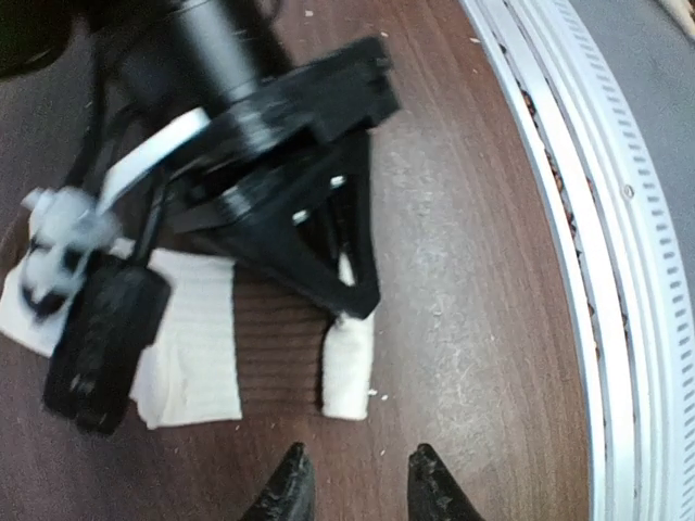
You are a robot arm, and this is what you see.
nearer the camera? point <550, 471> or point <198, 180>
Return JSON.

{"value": "point <198, 180>"}

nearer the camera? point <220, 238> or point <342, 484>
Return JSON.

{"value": "point <220, 238>"}

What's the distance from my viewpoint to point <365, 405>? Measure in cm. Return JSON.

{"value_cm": 16}

